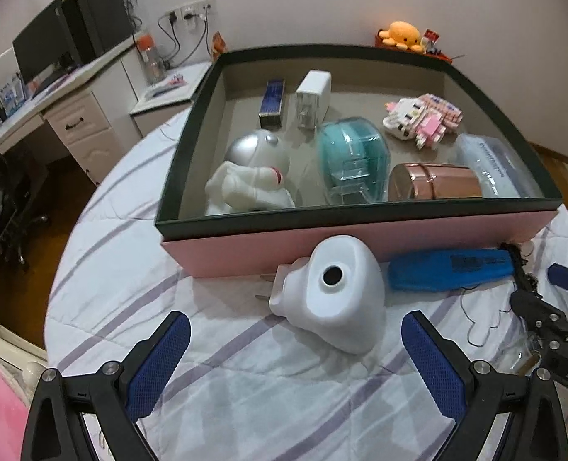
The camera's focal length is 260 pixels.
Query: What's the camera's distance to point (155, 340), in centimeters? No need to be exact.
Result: It's roughly 8 cm from the lens.
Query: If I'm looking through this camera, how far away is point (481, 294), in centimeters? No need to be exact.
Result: Looks like 13 cm.
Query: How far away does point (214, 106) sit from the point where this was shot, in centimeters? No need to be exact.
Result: Close to 21 cm.
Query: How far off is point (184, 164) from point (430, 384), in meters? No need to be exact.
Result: Approximately 0.17 m.
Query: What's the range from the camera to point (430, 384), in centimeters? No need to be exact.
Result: Approximately 7 cm.
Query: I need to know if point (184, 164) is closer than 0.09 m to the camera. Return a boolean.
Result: False
